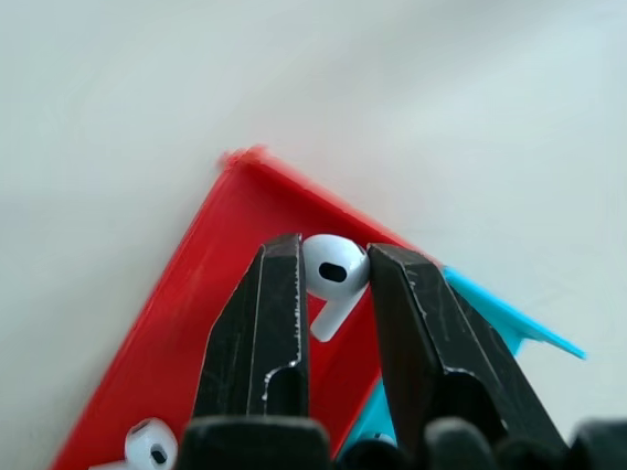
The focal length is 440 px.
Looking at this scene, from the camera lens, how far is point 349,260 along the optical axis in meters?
0.097

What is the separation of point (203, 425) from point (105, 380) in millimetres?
106

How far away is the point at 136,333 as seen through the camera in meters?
0.140

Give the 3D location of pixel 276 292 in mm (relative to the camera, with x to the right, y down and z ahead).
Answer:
(-6, 9, 71)

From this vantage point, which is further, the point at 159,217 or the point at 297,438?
the point at 159,217

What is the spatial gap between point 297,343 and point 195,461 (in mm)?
21

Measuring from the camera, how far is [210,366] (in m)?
0.061

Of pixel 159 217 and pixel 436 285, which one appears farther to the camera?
pixel 159 217

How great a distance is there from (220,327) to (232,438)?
0.068 ft

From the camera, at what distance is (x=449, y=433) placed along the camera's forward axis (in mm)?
56

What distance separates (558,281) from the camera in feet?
0.575

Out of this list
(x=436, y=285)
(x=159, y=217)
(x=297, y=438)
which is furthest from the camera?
(x=159, y=217)

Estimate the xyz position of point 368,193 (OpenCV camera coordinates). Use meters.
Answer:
(0.019, -0.014, 0.151)

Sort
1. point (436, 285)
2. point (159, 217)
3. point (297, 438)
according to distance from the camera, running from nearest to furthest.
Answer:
point (297, 438), point (436, 285), point (159, 217)

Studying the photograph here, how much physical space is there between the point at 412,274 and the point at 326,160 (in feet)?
0.248

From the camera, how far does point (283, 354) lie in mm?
61

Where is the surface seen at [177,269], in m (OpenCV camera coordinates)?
(-0.044, 0.011, 0.140)

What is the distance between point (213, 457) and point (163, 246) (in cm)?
9.6

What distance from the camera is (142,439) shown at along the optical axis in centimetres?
13.8

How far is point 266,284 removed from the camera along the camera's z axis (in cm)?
7.3

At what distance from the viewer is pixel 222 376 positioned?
0.060 m
